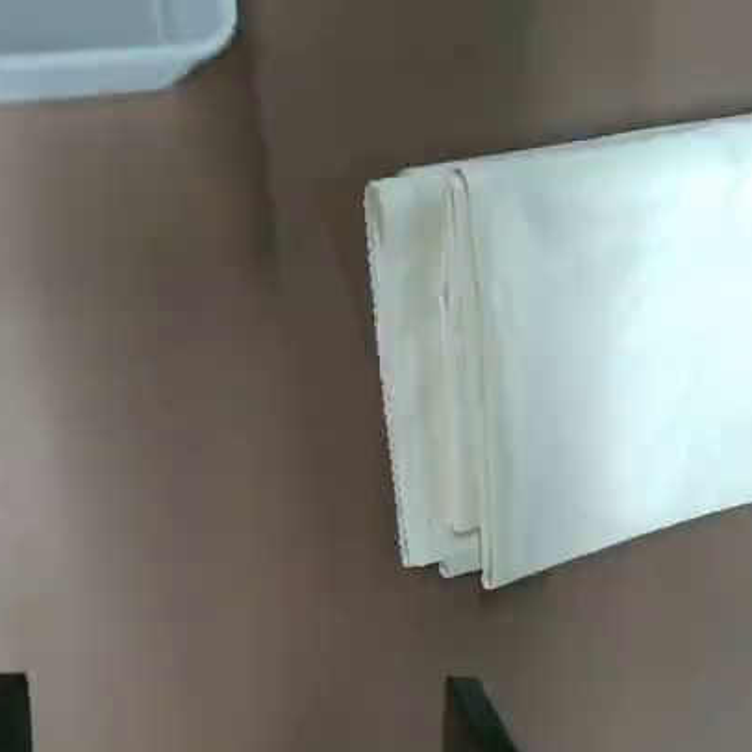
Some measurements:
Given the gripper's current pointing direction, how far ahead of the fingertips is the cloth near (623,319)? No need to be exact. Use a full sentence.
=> Only counting the approach direction, the cloth is forward of the fingertip plane by 28cm.
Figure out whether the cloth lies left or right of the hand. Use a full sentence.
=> From the hand's current position, the cloth is to the right.
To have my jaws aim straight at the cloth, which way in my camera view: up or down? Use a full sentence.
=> To be aimed dead at the cloth, I should move in my camera view up.
